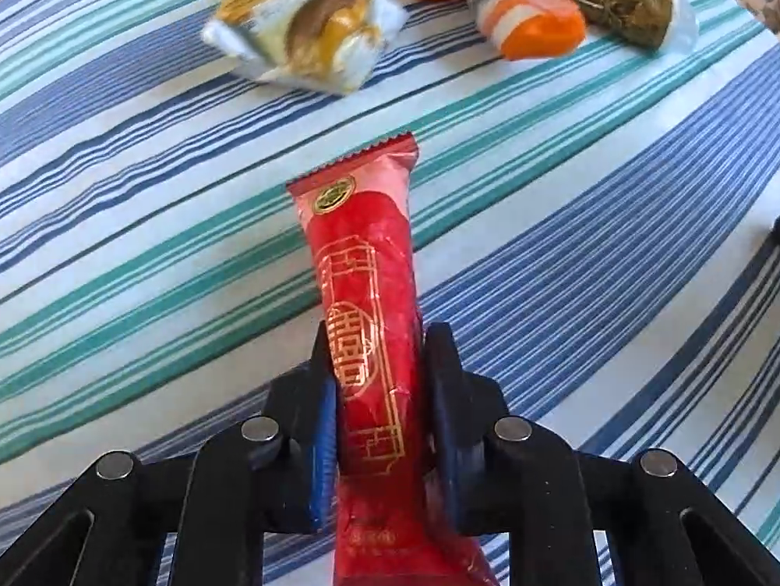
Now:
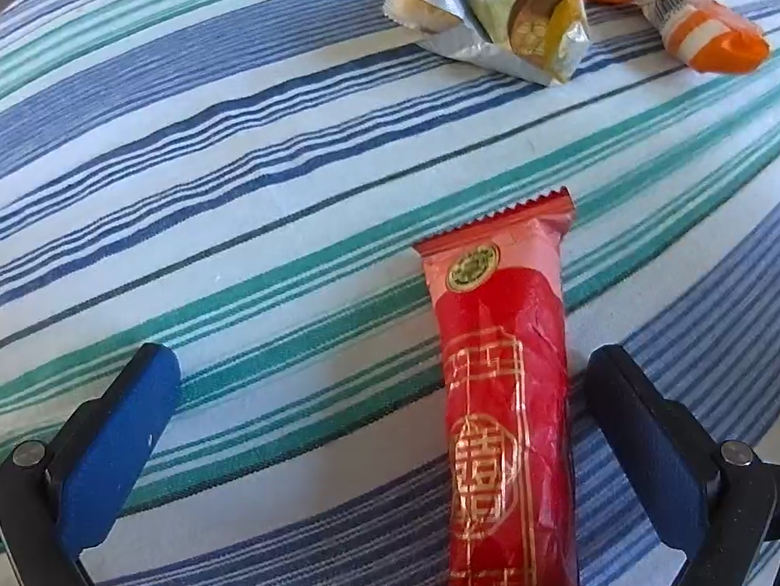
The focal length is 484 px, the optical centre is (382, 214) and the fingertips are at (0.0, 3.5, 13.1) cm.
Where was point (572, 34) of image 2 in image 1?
[347, 49]
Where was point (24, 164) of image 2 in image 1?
out of view
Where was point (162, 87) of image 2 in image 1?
[41, 133]
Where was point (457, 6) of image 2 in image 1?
[237, 43]
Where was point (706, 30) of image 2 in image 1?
[512, 17]
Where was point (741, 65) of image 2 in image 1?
[555, 49]
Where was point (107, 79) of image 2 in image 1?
[5, 128]
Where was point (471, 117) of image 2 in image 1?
[266, 135]
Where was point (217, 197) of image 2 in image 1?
[67, 223]
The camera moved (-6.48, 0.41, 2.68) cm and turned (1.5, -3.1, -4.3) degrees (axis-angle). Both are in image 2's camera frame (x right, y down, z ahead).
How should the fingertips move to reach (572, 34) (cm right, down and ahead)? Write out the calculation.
Same point in image 1: (347, 49)
Lens distortion: too large to triangulate
Estimated depth ≈ 15.1 cm
Right of the camera ≈ 6.6 cm
Down from the camera ≈ -6.3 cm
Offset = (right, down, depth) - fingertips = (6.6, -6.3, 15.1) - (0.0, 3.5, 13.1) = (6.6, -9.8, 2.0) cm
Would the fingertips close on that exact spot? no
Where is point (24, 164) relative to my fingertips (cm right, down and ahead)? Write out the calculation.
Same point in image 1: out of view, so can't triangulate
Estimated depth ≈ 15.2 cm
Right of the camera ≈ -14.2 cm
Down from the camera ≈ -2.0 cm
Offset = (right, down, depth) - fingertips = (-14.2, -2.0, 15.2) - (0.0, 3.5, 13.1) = (-14.2, -5.5, 2.1) cm
Would the fingertips close on that exact spot? no
